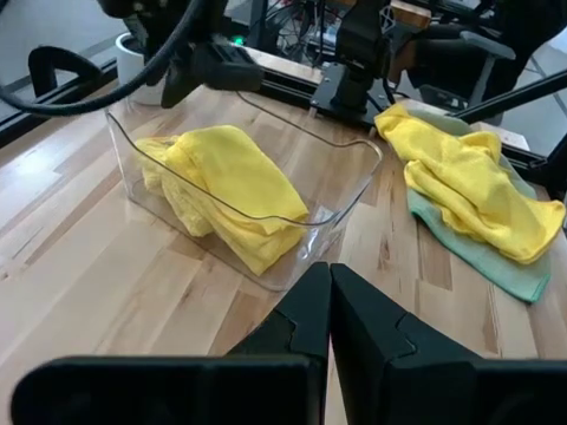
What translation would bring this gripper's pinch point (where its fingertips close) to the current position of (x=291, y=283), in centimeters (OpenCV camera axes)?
(-0.7, 5.1, 27.1)

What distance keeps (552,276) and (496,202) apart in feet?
0.373

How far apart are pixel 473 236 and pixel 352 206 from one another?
158 mm

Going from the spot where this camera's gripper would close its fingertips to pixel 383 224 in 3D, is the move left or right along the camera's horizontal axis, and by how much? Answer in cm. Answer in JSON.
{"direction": "right", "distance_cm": 10.9}

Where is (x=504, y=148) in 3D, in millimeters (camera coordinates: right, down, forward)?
(385, -112, 645)

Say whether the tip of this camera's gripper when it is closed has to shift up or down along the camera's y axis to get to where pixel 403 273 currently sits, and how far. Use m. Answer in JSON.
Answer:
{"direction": "down", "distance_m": 0.047}

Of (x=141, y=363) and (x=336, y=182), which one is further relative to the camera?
(x=336, y=182)

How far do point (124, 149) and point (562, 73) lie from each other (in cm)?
59.9

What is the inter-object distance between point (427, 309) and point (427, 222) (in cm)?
12.9

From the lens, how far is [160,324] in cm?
32.4

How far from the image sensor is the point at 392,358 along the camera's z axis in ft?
0.188

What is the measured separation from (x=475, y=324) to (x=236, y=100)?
1.557 feet

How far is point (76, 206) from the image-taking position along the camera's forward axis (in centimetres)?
40.2

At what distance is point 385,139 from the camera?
0.582 metres

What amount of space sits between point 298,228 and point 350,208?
10.9cm

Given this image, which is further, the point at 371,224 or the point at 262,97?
the point at 262,97

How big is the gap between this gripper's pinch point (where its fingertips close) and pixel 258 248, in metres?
0.252

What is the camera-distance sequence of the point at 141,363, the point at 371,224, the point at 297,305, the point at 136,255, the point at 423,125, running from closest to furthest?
the point at 141,363, the point at 297,305, the point at 136,255, the point at 371,224, the point at 423,125

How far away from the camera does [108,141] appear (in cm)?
49.2

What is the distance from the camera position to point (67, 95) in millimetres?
524

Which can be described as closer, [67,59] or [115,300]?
[115,300]

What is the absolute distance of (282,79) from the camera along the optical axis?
695 mm

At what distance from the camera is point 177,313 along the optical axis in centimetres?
33.4

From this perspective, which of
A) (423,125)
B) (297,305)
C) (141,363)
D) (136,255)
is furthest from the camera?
(423,125)

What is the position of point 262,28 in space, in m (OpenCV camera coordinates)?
(-0.092, -0.834, 1.744)

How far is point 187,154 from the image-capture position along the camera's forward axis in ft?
1.222

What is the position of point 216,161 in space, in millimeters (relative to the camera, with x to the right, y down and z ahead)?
(-64, -50, 376)
